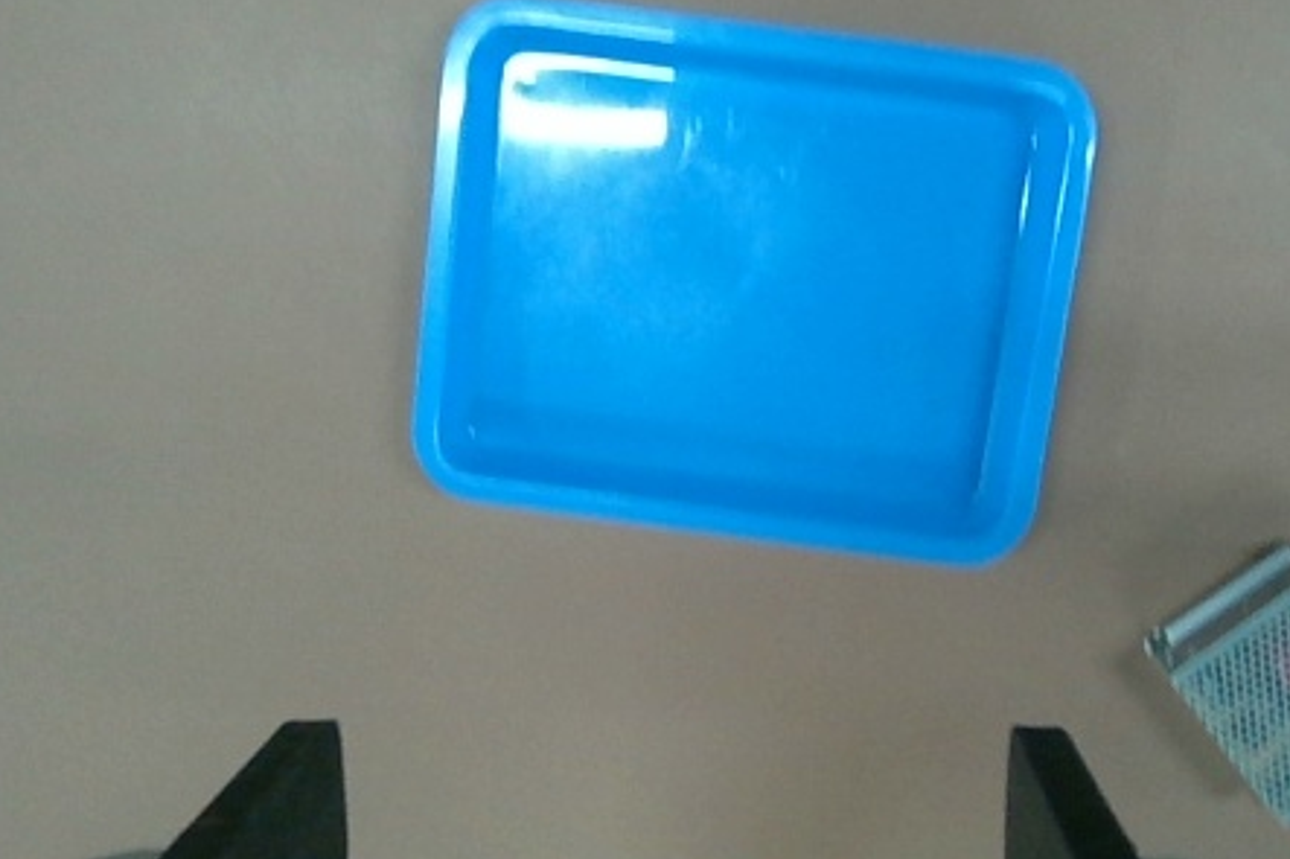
Find the true width of the blue tray @ (752,269).
Answer: 331 mm
